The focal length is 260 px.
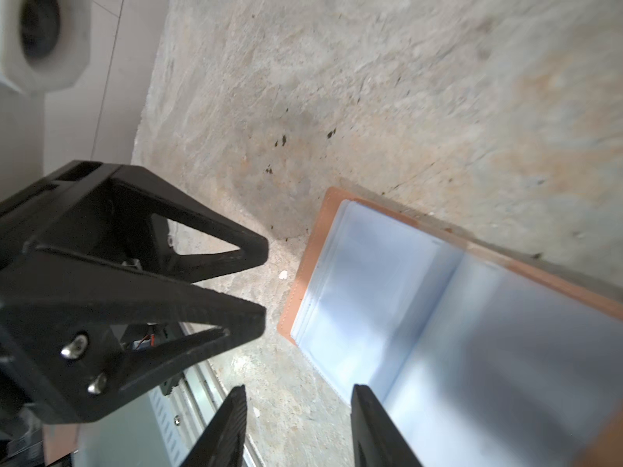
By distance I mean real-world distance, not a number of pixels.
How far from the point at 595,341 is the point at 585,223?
0.136ft

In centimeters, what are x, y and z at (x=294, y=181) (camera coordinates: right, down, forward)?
(-1.4, -3.7, 21.0)

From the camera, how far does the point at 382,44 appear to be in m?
0.17

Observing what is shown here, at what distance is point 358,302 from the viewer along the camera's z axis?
0.511 feet

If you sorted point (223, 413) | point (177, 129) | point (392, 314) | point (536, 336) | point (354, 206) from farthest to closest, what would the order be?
point (177, 129), point (354, 206), point (392, 314), point (536, 336), point (223, 413)

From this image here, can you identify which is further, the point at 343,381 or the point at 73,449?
the point at 73,449

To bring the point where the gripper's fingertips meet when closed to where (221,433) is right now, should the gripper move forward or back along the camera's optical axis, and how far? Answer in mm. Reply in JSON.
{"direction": "back", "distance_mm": 26}

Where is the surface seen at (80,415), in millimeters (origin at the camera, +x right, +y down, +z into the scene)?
(-87, 64, 90)

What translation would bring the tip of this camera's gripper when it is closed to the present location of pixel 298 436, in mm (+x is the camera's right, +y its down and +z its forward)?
(-3, 81, 91)

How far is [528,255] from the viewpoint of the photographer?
4.66 inches

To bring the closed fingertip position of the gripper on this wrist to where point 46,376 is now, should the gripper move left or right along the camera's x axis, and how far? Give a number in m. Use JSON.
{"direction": "left", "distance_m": 0.081}

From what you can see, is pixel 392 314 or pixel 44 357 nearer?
pixel 44 357

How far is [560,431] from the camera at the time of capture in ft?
0.33

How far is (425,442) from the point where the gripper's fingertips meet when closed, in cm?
7.9

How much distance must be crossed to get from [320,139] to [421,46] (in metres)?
0.08

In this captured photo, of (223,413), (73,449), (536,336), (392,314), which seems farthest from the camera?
(73,449)

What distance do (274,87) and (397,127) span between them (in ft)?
0.42

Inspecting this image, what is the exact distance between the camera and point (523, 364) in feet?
0.35

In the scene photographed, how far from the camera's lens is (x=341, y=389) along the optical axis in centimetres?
15.7

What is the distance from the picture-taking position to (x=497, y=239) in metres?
0.13

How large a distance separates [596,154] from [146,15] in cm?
59.8

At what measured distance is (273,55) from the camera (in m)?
0.24

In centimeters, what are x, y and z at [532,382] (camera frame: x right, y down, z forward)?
(8.8, 5.6, 10.6)

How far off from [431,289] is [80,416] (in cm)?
15.8

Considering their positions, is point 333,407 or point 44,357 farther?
point 333,407

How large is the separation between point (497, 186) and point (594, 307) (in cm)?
5.7

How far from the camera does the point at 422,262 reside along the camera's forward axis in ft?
0.45
